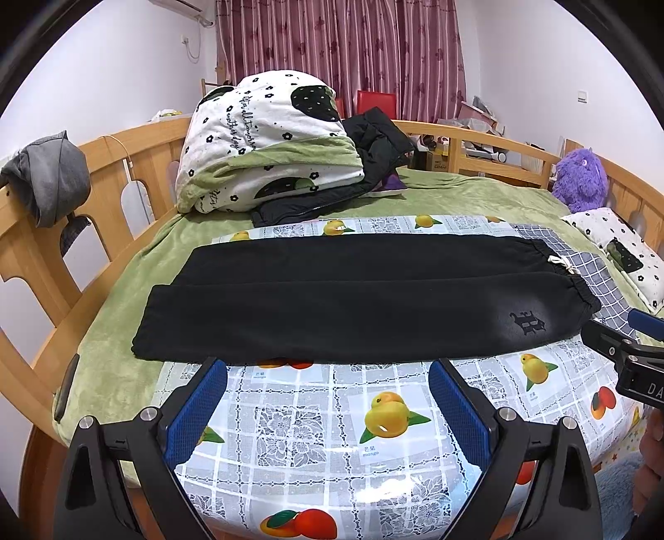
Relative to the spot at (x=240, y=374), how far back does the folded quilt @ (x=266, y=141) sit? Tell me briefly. 0.298 metres more distance.
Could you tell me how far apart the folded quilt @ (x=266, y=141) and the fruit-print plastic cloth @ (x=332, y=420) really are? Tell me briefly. About 0.686 metres apart.
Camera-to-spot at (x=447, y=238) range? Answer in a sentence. I'd say 0.568 metres.
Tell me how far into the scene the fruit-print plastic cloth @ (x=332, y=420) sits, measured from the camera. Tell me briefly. Around 0.268 metres.
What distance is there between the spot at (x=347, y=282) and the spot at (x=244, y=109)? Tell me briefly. Estimated: 0.599 metres.
